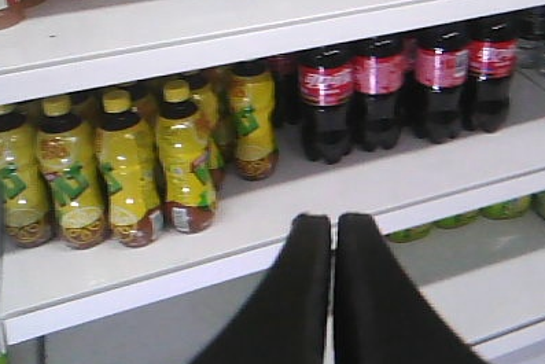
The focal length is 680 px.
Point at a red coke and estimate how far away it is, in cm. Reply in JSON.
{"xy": [492, 33], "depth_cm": 99.5}
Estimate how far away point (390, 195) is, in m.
0.949
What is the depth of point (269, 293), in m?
0.088
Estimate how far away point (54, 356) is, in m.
1.028
